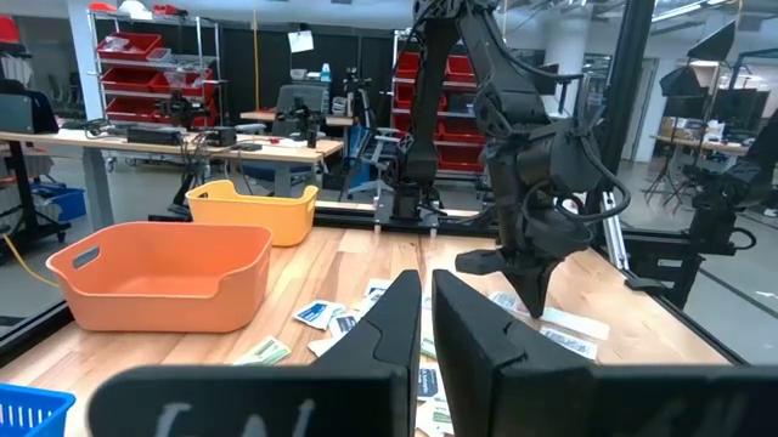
In the wrist-mounted camera's frame, is an up or a down shift needed to point at the blue bin at <33, 407>?
Down.
How far do I shift left or right to line up with the blue bin at <33, 407>? Roughly is fine.
10 inches left.
Work out how far the blue bin at <33, 407> is from the camera's viewpoint. Roughly is fine.
10 inches.
